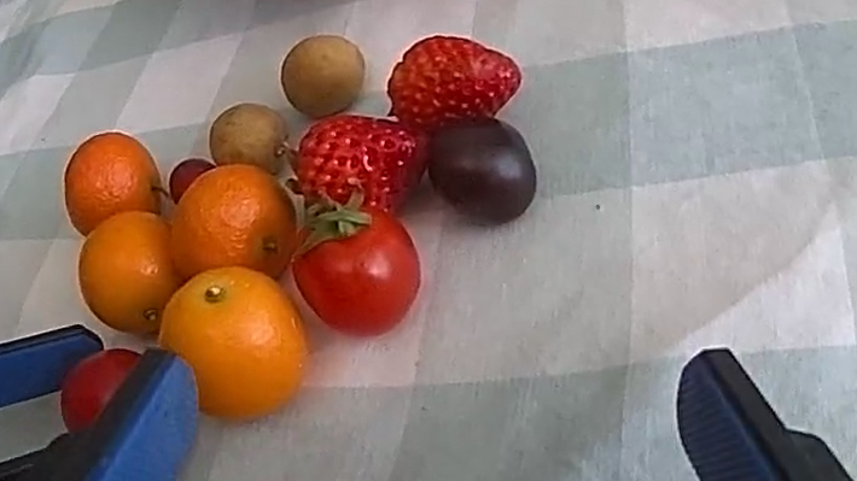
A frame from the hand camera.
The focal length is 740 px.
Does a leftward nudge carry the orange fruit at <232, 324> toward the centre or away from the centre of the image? away from the centre
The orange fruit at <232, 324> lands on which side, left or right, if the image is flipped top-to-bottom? left
